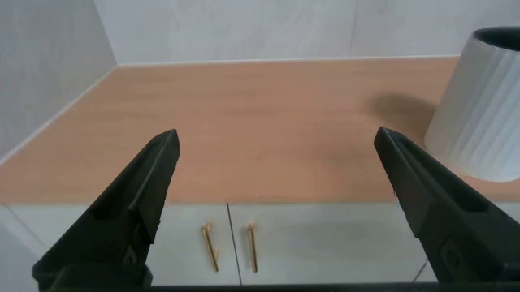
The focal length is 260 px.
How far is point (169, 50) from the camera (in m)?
0.872
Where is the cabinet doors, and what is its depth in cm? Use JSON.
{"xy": [210, 248], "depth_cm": 48.6}
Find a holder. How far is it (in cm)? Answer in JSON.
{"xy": [479, 113], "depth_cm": 38.1}
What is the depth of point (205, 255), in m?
0.541
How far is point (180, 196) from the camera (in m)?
0.412
